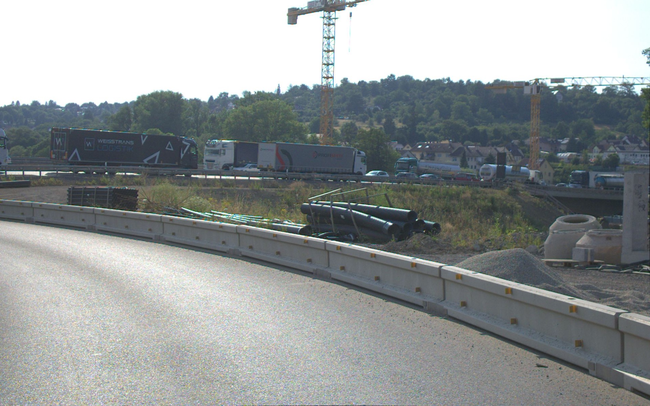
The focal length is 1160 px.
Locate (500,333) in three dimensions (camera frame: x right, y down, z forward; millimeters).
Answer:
(1624, 1220, 10604)

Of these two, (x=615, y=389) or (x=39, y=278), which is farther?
(x=39, y=278)

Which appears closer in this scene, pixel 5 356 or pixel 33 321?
pixel 5 356

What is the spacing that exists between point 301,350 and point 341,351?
37 centimetres

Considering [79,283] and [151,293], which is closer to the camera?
[151,293]

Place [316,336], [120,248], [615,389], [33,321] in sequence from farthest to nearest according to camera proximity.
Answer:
1. [120,248]
2. [33,321]
3. [316,336]
4. [615,389]

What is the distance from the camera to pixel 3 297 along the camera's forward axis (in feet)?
47.0

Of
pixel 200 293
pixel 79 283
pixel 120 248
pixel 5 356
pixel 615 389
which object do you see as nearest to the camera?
pixel 615 389

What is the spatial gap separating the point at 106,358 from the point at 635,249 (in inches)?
617

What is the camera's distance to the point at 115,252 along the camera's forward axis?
2090 cm

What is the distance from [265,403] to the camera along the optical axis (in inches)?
303

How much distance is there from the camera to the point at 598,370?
28.3 ft

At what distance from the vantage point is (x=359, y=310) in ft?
42.2

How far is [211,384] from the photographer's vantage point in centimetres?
852

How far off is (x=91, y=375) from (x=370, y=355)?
7.56ft

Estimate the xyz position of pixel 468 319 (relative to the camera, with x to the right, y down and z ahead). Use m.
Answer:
(1.45, 1.20, 11.52)

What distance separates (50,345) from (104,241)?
1314 cm

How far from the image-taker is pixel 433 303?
12.6 metres

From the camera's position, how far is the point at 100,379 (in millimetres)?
8744

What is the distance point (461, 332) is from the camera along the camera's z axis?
1108 cm

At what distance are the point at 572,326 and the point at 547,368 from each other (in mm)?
409

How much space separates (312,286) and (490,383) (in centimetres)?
687

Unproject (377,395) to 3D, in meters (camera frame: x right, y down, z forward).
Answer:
(0.38, 1.36, 8.07)
